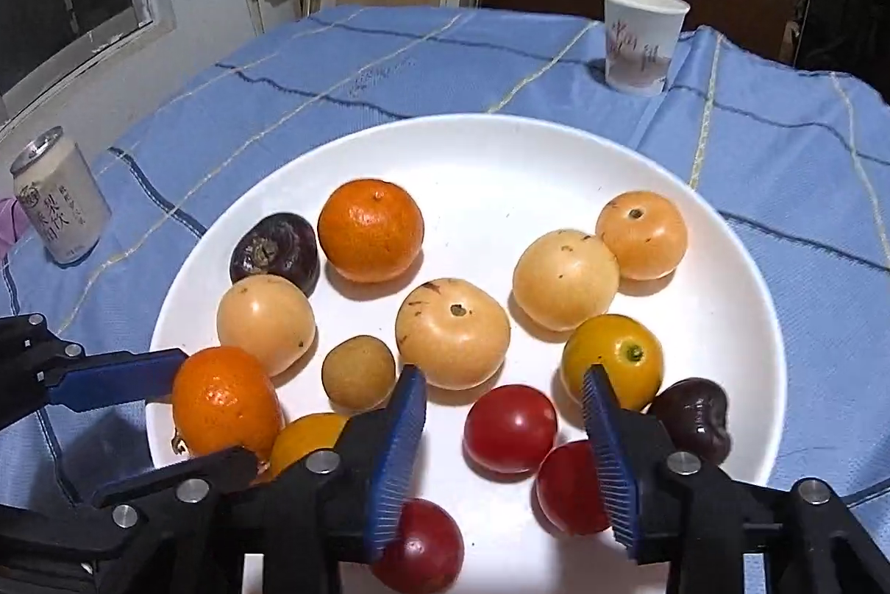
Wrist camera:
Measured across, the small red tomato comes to thirty millimetres.
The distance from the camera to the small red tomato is one hundred thirty-four millimetres.
